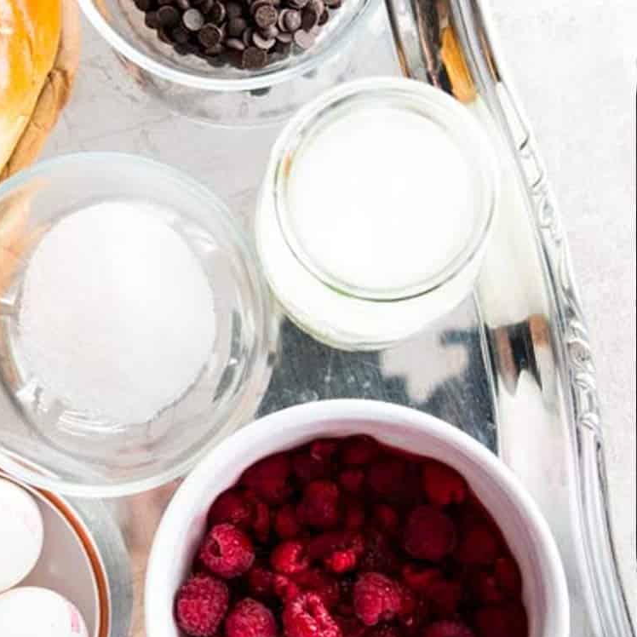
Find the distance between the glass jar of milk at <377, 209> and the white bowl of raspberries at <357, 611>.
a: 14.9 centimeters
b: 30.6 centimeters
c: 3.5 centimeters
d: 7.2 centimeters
a
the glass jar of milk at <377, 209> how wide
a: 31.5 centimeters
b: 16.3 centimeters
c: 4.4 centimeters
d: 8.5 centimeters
d
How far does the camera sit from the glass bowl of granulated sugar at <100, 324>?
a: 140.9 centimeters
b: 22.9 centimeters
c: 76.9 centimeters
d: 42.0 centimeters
c
